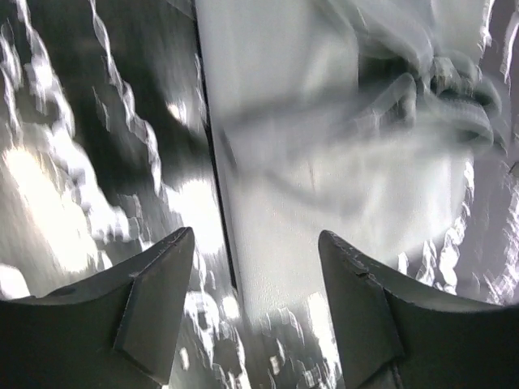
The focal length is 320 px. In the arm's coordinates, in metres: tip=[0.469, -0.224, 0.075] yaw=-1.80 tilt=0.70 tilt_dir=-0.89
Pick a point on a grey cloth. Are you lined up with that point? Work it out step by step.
Grey cloth: pixel (388, 194)
Where the gripper would land if it went straight down: (215, 201)
Error right in the image ≈ 0.152 m
Error up in the image ≈ -0.015 m, ignoring height (the point only appears above the landing spot because of the viewpoint)
Image right, in the arm's axes = (cos(yaw), sin(yaw)) = (cos(-1.80), sin(-1.80)) = (-0.227, -0.974)
Image up, in the arm's axes = (-sin(yaw), cos(yaw)) = (0.974, -0.227)
Move = error right × image right + error up × image up = 0.152 × (-0.227, -0.974) + (-0.015) × (0.974, -0.227) = (-0.049, -0.145) m
Goal = tip + move = (0.469, -0.224) + (-0.049, -0.145) = (0.420, -0.369) m
Length of the move = √((-0.049)² + (-0.145)²) = 0.153 m
Lined up (within 0.02 m)? 0.153 ≥ 0.02, so no
